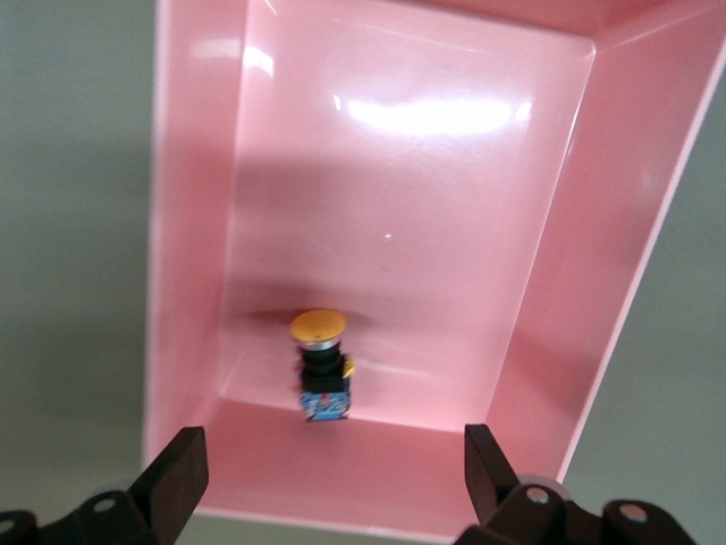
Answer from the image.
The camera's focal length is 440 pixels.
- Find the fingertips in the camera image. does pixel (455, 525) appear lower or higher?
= lower
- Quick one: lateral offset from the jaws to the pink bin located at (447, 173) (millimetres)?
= right: 67
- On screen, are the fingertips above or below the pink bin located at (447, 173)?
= below
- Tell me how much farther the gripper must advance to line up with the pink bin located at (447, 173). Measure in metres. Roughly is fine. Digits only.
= 0.14
